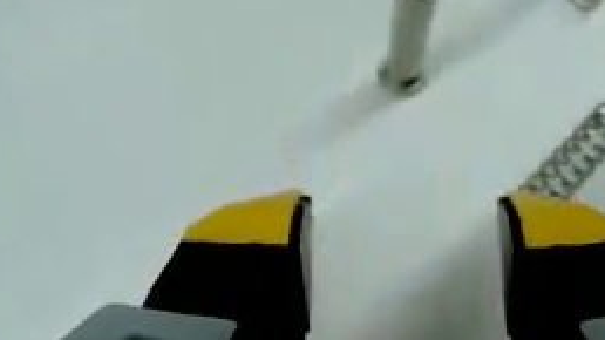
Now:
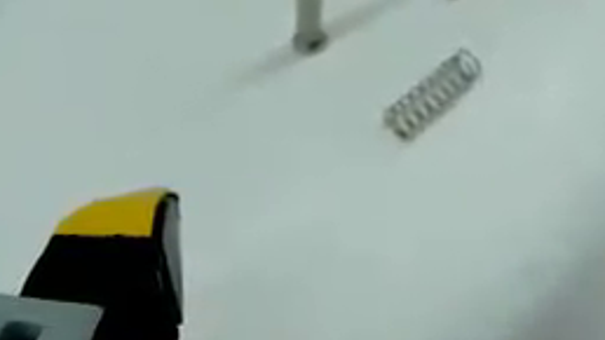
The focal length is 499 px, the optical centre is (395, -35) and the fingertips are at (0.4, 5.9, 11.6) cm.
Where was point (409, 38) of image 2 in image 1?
[536, 73]
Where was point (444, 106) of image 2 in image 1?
[592, 167]
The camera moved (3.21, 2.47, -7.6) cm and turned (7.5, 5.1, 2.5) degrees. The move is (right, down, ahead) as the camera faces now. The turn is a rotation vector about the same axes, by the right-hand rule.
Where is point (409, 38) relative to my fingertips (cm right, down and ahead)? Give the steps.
In image 1: (536, 73)
Lens distortion: small
With the camera's turn undone = (536, 73) rotated by (-7.5, -5.1, -2.5) degrees = (499, 135)
Disparity in y = 135 − 38 = 97 px
Pixels from centre = 135 − (-35) = 170 px
Depth = (focal length × move down − pixels from centre × move ahead) ÷ disparity = (499 × 2.47 − 170 × (-7.6)) ÷ 97 = (1232.53 − (-1292)) ÷ 97 = 2524.53 ÷ 97 = 26.0 cm
Right of the camera = (x − centre x) × depth ÷ focal length = (409 − 395) × 26.0 ÷ 499 = 0.7 cm
Down from the camera = (y − centre y) × depth ÷ focal length = (38 − (-35)) × 26.0 ÷ 499 = 3.8 cm
Offset = (right, down, depth) − fingertips = (0.7, 3.8, 26.0) − (0.4, 5.9, 11.6) = (0.3, -2.1, 14.4) cm
Between the fingers? no
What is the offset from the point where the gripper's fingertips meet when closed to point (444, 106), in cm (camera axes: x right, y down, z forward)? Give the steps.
In image 1: (592, 167)
Lens distortion: too large to triangulate
Depth by eye ≈ 22.3 cm
Right of the camera ≈ 2.3 cm
Down from the camera ≈ 6.5 cm
Offset = (right, down, depth) − fingertips = (2.3, 6.5, 22.3) − (0.4, 5.9, 11.6) = (1.9, 0.6, 10.7) cm
Between the fingers? no
